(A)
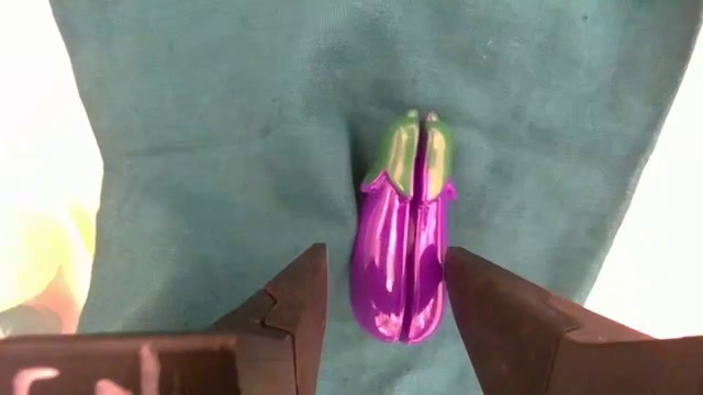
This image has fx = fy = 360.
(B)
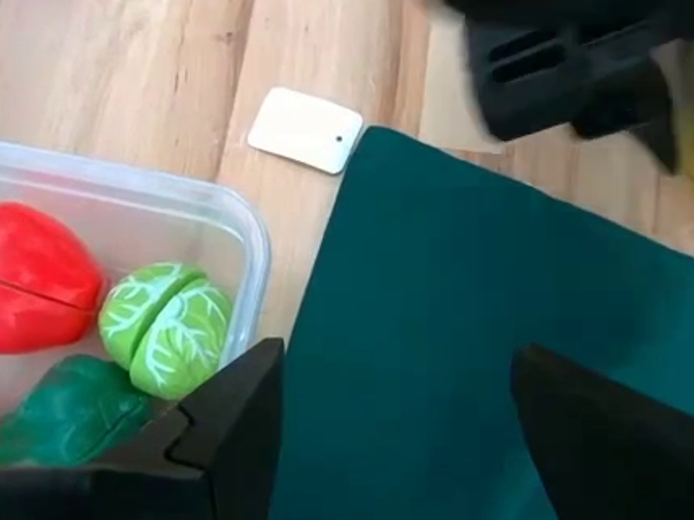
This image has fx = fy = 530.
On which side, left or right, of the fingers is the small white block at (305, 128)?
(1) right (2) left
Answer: (2)
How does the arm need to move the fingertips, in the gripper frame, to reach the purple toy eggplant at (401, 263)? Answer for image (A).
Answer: Right 0.6 cm, then down 0.2 cm, then forward 0.3 cm
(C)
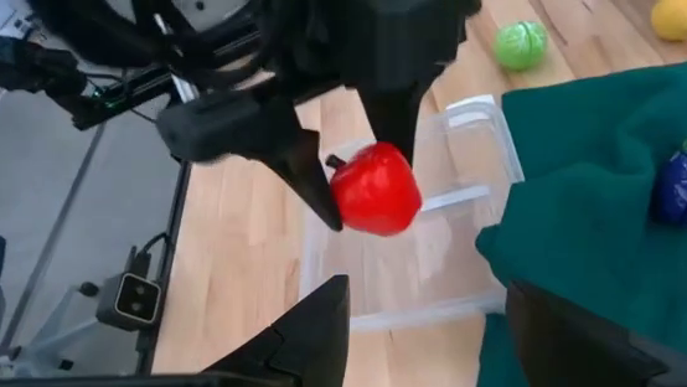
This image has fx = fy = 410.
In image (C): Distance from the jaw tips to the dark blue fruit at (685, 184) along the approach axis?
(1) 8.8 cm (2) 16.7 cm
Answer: (2)
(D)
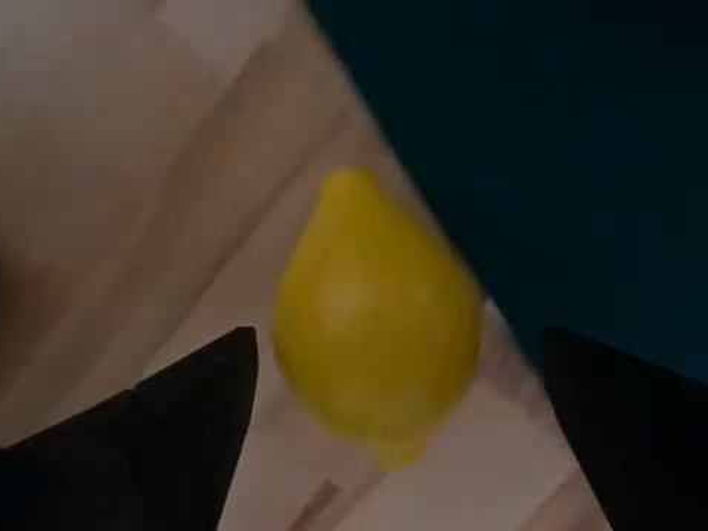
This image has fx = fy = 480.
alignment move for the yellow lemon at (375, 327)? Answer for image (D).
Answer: Left 0.7 cm, then up 0.8 cm
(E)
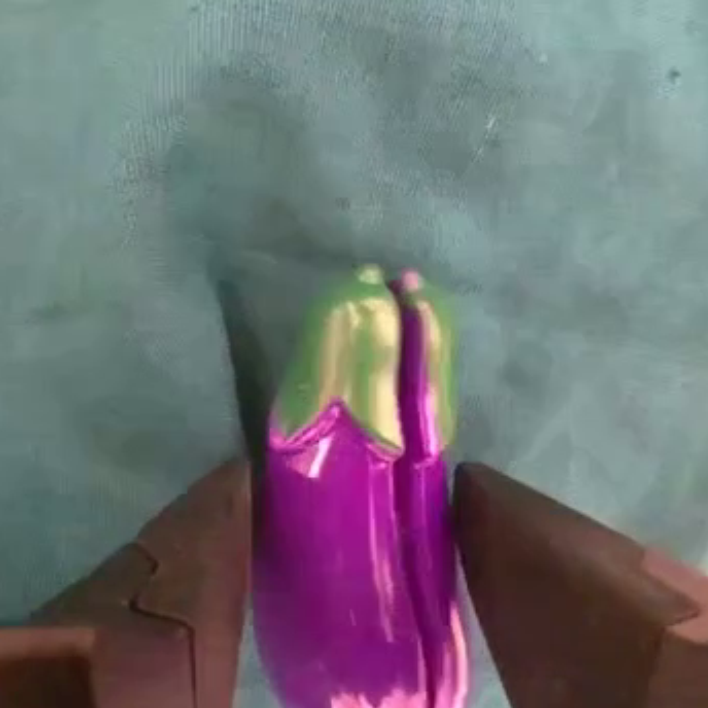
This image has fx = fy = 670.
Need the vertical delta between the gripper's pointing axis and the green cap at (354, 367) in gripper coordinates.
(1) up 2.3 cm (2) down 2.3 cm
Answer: (1)
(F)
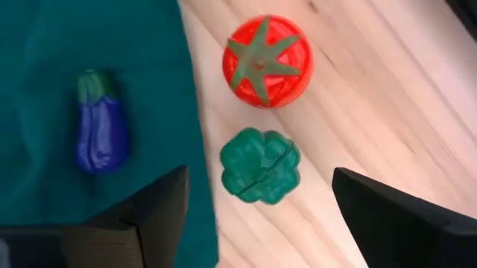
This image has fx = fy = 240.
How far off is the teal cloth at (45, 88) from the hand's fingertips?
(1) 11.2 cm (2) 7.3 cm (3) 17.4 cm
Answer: (3)
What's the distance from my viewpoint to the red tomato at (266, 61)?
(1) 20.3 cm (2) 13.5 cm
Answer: (2)
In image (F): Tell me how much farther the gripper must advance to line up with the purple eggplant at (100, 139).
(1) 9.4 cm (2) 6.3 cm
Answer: (2)
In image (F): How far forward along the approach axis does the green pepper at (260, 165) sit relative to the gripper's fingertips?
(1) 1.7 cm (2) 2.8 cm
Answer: (2)
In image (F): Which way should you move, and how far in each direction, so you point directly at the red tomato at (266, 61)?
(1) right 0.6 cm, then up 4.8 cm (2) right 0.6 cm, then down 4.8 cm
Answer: (1)
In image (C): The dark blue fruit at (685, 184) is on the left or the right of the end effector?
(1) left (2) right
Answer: (2)
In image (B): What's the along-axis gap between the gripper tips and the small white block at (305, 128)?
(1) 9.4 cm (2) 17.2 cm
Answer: (2)
